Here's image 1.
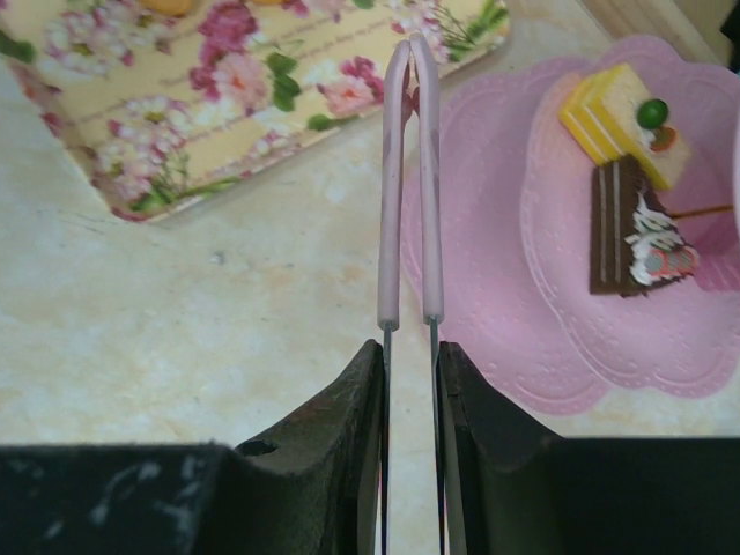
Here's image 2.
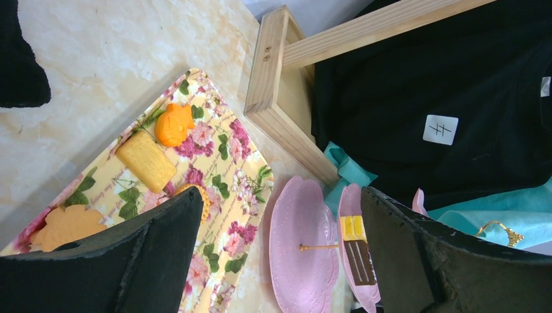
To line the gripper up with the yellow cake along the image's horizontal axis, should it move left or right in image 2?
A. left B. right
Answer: A
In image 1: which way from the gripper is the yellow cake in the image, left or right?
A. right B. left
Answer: A
